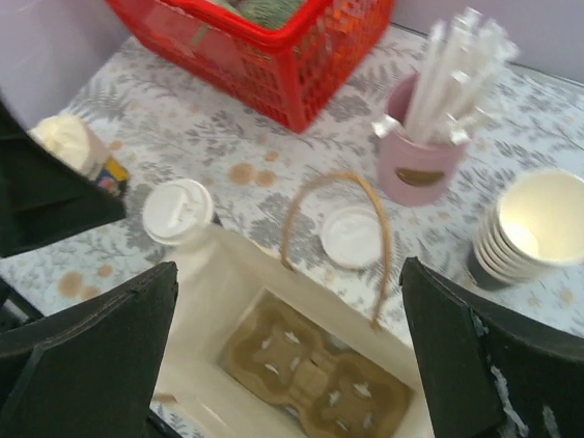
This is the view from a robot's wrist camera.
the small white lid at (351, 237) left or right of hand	right
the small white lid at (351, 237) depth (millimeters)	559
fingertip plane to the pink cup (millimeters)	272
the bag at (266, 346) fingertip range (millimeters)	373
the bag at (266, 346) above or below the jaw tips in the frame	below
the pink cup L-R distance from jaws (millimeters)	right 146
